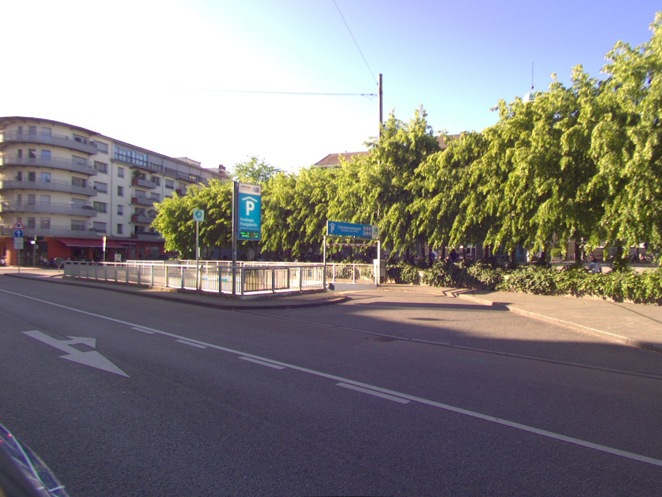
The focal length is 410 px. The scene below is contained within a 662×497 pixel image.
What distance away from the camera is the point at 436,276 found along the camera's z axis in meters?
18.4

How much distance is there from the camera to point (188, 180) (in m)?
78.9

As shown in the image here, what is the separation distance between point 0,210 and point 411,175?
55.0 m

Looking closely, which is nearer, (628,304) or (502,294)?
(628,304)

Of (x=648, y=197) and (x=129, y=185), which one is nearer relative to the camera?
(x=648, y=197)

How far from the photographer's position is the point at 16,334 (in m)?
8.19

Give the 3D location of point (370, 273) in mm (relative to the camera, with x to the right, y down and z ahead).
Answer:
(2287, 1361, 23185)

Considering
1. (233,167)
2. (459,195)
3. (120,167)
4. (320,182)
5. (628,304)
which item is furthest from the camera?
(120,167)

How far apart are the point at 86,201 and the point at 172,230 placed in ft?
99.9

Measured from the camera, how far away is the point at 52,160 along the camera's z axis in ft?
180

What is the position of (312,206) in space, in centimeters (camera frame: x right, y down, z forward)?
(-119, -273, 2770)

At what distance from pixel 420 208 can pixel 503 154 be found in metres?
4.42

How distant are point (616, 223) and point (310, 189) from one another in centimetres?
1959

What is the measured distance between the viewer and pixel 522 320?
9847mm

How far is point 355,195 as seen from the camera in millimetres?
22629

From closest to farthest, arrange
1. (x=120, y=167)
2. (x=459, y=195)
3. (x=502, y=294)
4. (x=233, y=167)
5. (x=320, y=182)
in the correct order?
(x=502, y=294) → (x=459, y=195) → (x=320, y=182) → (x=233, y=167) → (x=120, y=167)

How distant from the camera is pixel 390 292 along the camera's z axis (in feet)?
60.7

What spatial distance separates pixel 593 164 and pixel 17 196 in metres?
63.4

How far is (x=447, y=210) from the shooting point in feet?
56.0

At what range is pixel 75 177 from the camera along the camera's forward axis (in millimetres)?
57068

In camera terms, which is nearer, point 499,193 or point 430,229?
point 499,193

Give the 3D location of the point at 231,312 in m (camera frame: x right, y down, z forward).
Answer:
(-2.87, 1.82, 12.17)

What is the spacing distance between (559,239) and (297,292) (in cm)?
1029
